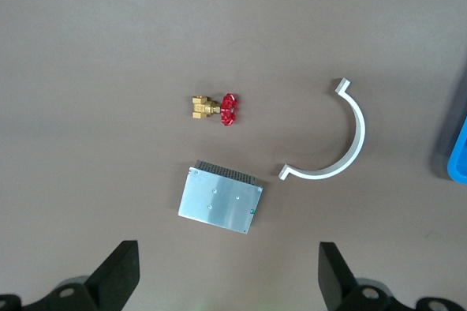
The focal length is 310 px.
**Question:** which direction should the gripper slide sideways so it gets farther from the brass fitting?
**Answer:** right

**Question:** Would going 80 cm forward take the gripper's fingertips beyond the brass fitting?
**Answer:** yep

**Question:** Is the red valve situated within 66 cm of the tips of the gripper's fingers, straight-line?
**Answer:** yep

